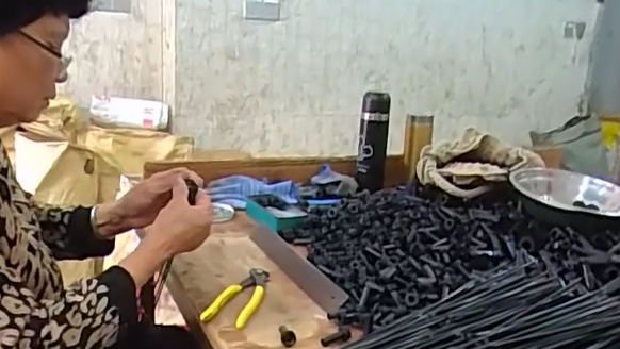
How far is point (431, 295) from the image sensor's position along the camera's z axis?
803 millimetres

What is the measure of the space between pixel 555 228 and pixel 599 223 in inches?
2.67

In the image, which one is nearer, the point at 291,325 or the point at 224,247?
the point at 291,325

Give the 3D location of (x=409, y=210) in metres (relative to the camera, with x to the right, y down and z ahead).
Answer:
(0.177, 0.063, 1.066)

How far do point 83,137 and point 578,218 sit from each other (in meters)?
1.69

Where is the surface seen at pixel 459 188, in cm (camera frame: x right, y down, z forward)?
(29.6, 2.8, 118.4)

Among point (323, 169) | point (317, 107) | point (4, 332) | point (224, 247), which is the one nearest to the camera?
point (4, 332)

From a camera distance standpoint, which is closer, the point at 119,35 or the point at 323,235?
the point at 323,235

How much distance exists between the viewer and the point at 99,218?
922 millimetres

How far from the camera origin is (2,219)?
2.272 ft

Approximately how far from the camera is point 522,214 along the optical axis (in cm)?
103.0

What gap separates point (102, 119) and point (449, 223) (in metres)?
1.89

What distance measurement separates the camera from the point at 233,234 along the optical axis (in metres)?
1.07

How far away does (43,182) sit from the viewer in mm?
2063

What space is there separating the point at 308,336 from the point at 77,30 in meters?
2.19

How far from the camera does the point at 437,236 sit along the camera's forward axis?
3.250 ft

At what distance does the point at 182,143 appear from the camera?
217.7cm

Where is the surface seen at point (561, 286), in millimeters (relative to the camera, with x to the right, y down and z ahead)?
(327, 146, 779)

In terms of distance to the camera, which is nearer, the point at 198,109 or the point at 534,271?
the point at 534,271

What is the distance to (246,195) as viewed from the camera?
3.901 feet

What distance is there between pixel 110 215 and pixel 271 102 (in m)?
1.94

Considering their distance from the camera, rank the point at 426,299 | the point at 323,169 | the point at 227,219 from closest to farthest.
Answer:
the point at 426,299 < the point at 227,219 < the point at 323,169

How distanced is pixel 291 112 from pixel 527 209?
195.6 centimetres
